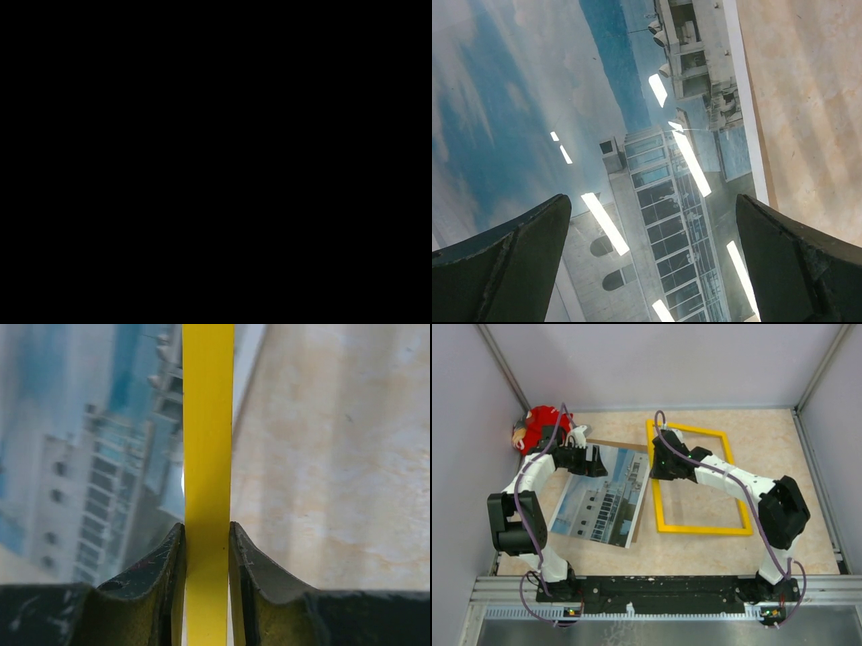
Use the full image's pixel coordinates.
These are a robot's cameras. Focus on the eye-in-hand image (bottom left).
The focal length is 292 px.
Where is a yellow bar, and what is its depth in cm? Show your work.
Pixel: (207, 424)
Opposite edges: (184, 485), (230, 485)
Size in the image = 230 - 184 = 46 px
Physical size ≈ 1.9 cm
Depth = focal length × physical size / size in the image = 292 × 1.9 / 46 = 12.1 cm
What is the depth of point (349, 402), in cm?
21.5
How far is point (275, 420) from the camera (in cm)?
23.7
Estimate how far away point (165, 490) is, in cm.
28.6
